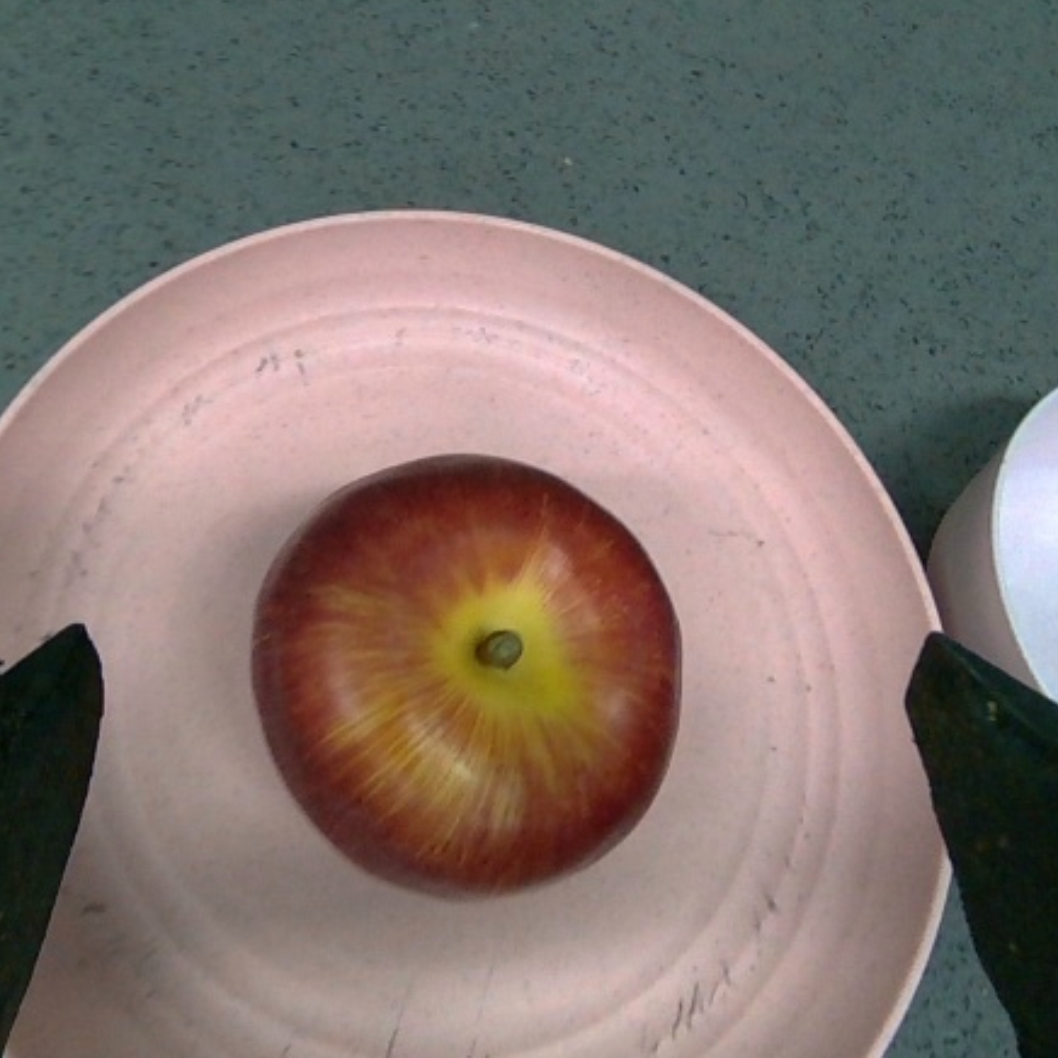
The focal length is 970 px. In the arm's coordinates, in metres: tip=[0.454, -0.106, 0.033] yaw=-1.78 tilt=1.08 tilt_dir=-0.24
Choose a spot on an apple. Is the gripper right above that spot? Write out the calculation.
Apple: pixel (469, 646)
Going straight down, the gripper lands at: (438, 800)
Error right in the picture ≈ 0.003 m
Error up in the picture ≈ 0.022 m
Picture right, in the arm's axes = (cos(yaw), sin(yaw)) = (cos(-1.78), sin(-1.78)) = (-0.208, -0.978)
Picture up, in the arm's axes = (-sin(yaw), cos(yaw)) = (0.978, -0.208)
Move = error right * picture right + error up * picture up = 0.003 * (-0.208, -0.978) + 0.022 * (0.978, -0.208) = (0.021, -0.008) m
Target = tip + move = (0.454, -0.106) + (0.021, -0.008) = (0.475, -0.114) m
Distance to move = sqrt(0.021^2 + (-0.008)^2) = 0.022 m
Lined up (within 0.02 m)? 0.022 >= 0.02, so no
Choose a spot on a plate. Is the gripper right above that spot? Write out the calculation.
Plate: pixel (314, 355)
Going straight down, the gripper lands at: (438, 800)
Error right in the picture ≈ -0.026 m
Error up in the picture ≈ 0.119 m
Picture right, in the arm's axes = (cos(yaw), sin(yaw)) = (cos(-1.78), sin(-1.78)) = (-0.208, -0.978)
Picture up, in the arm's axes = (-sin(yaw), cos(yaw)) = (0.978, -0.208)
Move = error right * picture right + error up * picture up = -0.026 * (-0.208, -0.978) + 0.119 * (0.978, -0.208) = (0.122, 0.001) m
Target = tip + move = (0.454, -0.106) + (0.122, 0.001) = (0.576, -0.105) m
Distance to move = sqrt(0.122^2 + 0.001^2) = 0.122 m
Lined up (within 0.02 m)? 0.122 >= 0.02, so no
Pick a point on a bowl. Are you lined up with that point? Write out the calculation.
Bowl: pixel (1056, 554)
Going straight down, the gripper lands at: (438, 800)
Error right in the picture ≈ 0.176 m
Error up in the picture ≈ 0.087 m
Picture right, in the arm's axes = (cos(yaw), sin(yaw)) = (cos(-1.78), sin(-1.78)) = (-0.208, -0.978)
Picture up, in the arm's axes = (-sin(yaw), cos(yaw)) = (0.978, -0.208)
Move = error right * picture right + error up * picture up = 0.176 * (-0.208, -0.978) + 0.087 * (0.978, -0.208) = (0.048, -0.190) m
Target = tip + move = (0.454, -0.106) + (0.048, -0.190) = (0.502, -0.296) m
Distance to move = sqrt(0.048^2 + (-0.190)^2) = 0.196 m
Lined up (within 0.02 m)? 0.196 >= 0.02, so no
